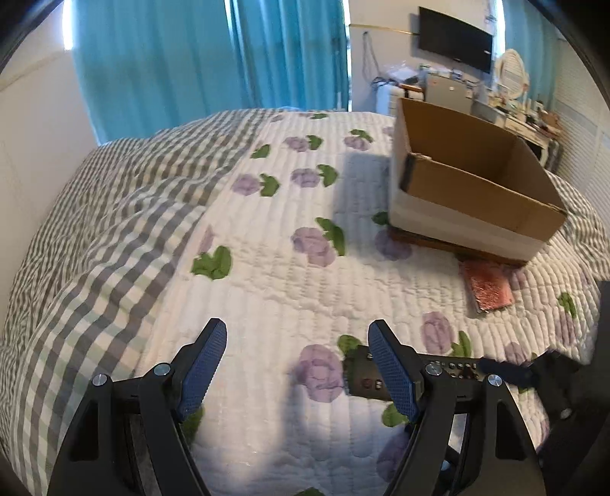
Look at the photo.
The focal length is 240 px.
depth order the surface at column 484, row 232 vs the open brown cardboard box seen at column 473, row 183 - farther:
the surface at column 484, row 232
